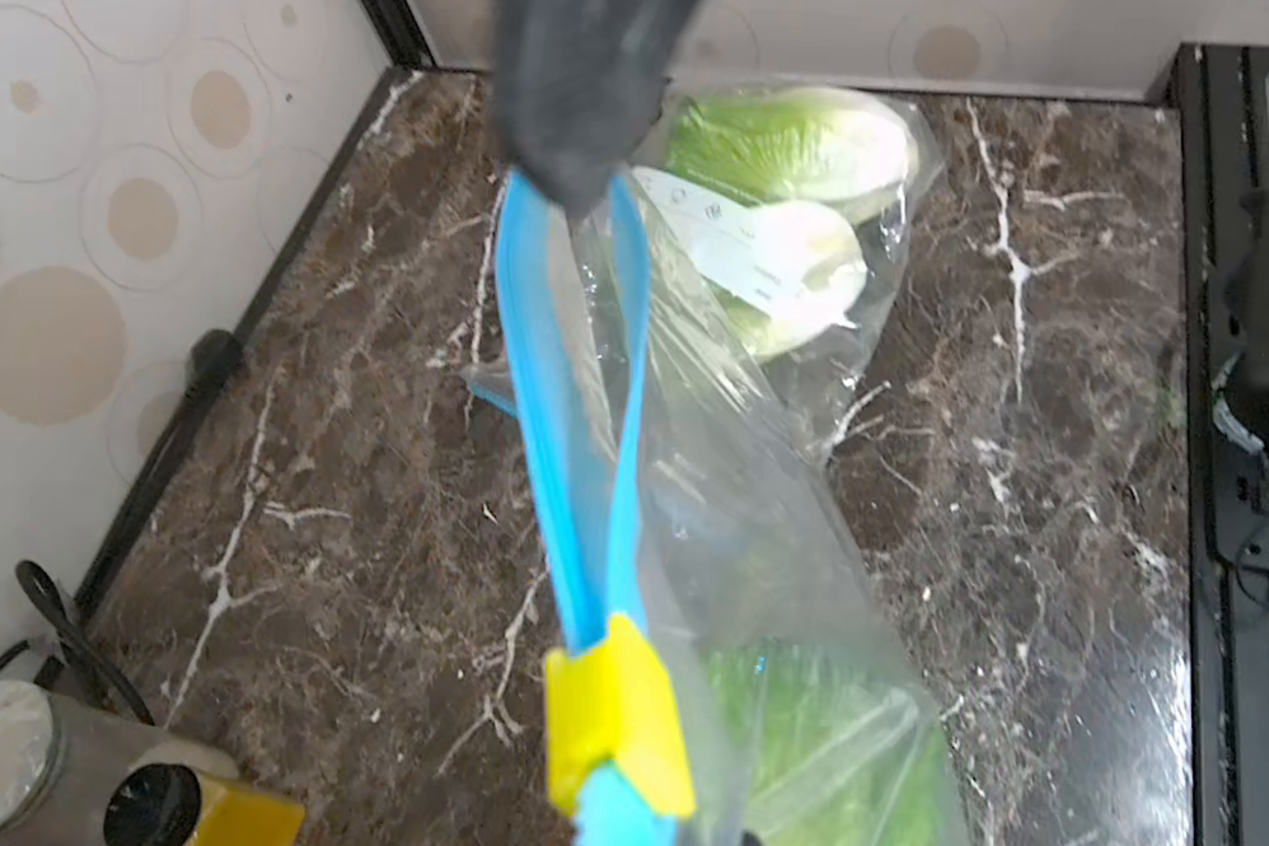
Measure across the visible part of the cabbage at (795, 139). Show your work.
Actual size ~ 8.1 cm
Opposite edges: (783, 200), (806, 86)
Apparent size = sqrt((806 - 783)**2 + (200 - 86)**2) = 116 px
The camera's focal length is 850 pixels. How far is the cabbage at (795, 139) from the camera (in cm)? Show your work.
Depth = focal length * actual size / apparent size = 850 * 8.1 / 116 = 59.4 cm
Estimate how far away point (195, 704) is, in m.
0.558
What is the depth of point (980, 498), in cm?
53.6
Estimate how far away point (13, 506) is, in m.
0.593
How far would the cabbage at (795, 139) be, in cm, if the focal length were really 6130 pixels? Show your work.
Depth = focal length * actual size / apparent size = 6130 * 8.1 / 116 = 428.0 cm
